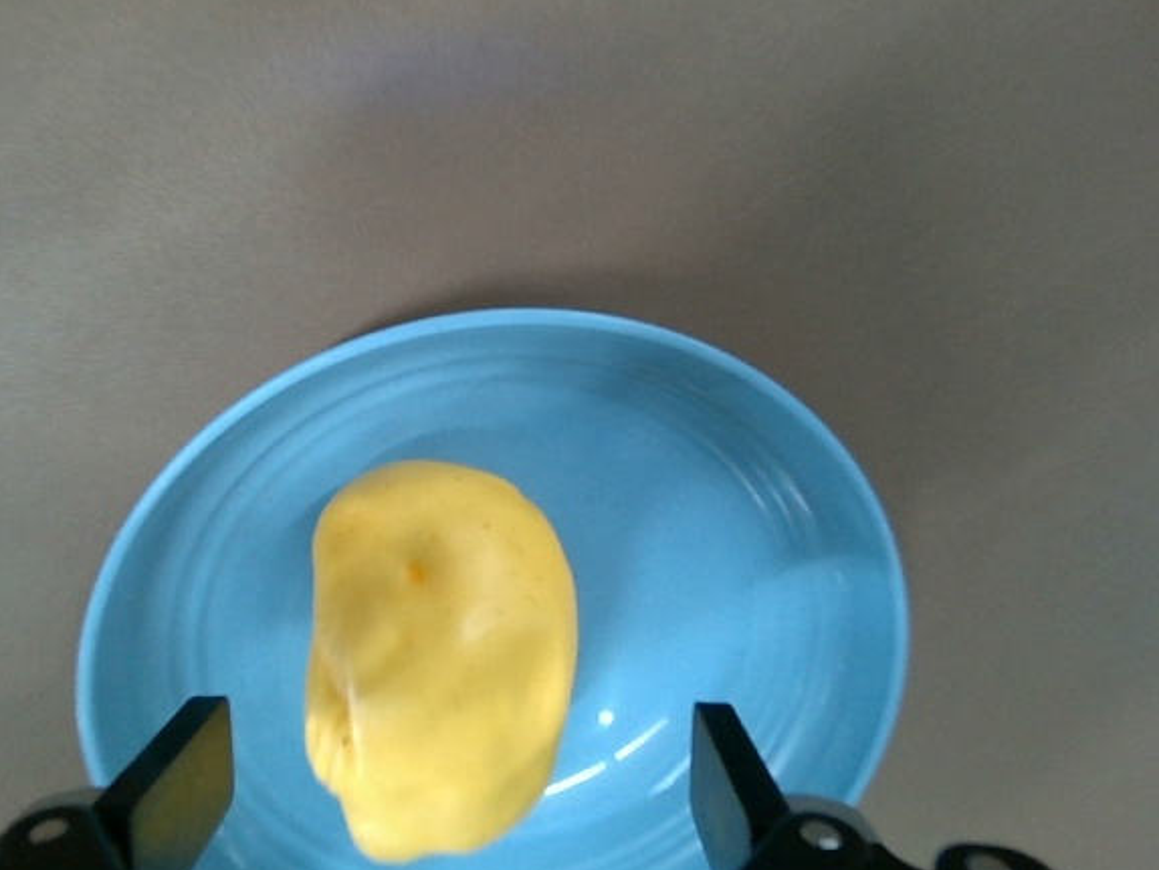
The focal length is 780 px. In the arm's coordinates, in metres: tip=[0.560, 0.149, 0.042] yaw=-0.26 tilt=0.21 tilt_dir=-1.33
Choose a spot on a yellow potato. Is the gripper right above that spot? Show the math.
Yellow potato: pixel (445, 610)
Where the gripper would land: (468, 717)
Error right in the image ≈ -0.003 m
Error up in the image ≈ 0.023 m
Image right, in the arm's axes = (cos(yaw), sin(yaw)) = (cos(-0.26), sin(-0.26)) = (0.966, -0.257)
Image up, in the arm's axes = (-sin(yaw), cos(yaw)) = (0.257, 0.966)
Move = error right · image right + error up · image up = -0.003 · (0.966, -0.257) + 0.023 · (0.257, 0.966) = (0.003, 0.023) m
New position = tip + move = (0.560, 0.149) + (0.003, 0.023) = (0.563, 0.172) m
Distance to move = √(0.003² + 0.023²) = 0.023 m
Lined up (within 0.02 m)? 0.023 ≥ 0.02, so no
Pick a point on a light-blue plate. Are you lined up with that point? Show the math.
Light-blue plate: pixel (723, 529)
Where the gripper would land: (468, 717)
Error right in the image ≈ 0.070 m
Error up in the image ≈ 0.020 m
Image right, in the arm's axes = (cos(yaw), sin(yaw)) = (cos(-0.26), sin(-0.26)) = (0.966, -0.257)
Image up, in the arm's axes = (-sin(yaw), cos(yaw)) = (0.257, 0.966)
Move = error right · image right + error up · image up = 0.070 · (0.966, -0.257) + 0.020 · (0.257, 0.966) = (0.073, 0.001) m
New position = tip + move = (0.560, 0.149) + (0.073, 0.001) = (0.633, 0.150) m
Distance to move = √(0.073² + 0.001²) = 0.073 m
Lined up (within 0.02 m)? 0.073 ≥ 0.02, so no
